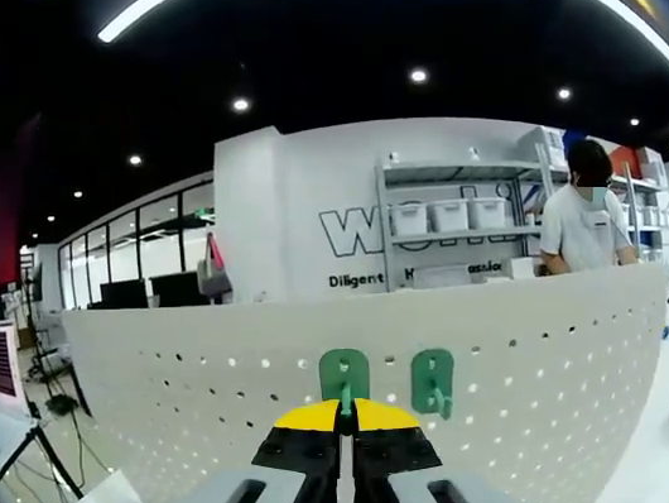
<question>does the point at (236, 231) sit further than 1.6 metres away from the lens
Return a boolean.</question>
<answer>True</answer>
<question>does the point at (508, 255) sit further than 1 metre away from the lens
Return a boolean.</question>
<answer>True</answer>
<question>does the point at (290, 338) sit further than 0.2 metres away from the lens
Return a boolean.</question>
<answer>False</answer>
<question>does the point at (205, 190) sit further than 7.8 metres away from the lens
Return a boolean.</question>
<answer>False</answer>
